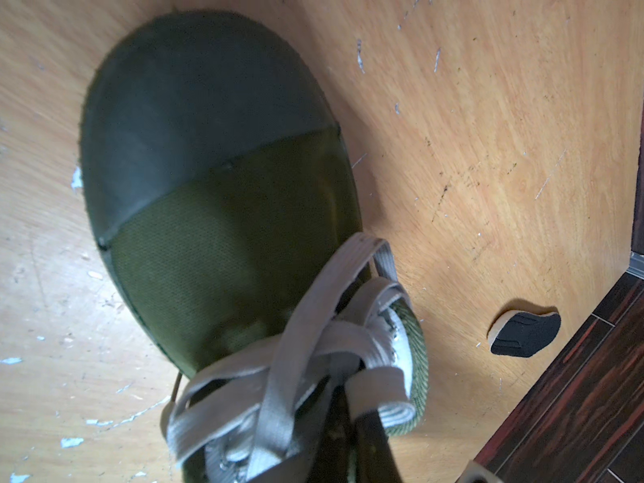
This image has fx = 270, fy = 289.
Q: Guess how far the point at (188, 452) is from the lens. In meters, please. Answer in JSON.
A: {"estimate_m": 0.085}
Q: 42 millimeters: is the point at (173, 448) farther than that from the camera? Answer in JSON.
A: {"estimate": true}
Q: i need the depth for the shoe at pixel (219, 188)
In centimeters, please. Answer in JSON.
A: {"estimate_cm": 9.9}
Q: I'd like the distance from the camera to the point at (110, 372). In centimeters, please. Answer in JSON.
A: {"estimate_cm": 14.7}
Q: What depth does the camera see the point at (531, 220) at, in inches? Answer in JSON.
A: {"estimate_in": 10.4}
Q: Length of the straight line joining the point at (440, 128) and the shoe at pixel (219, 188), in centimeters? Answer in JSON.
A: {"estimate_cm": 14.1}
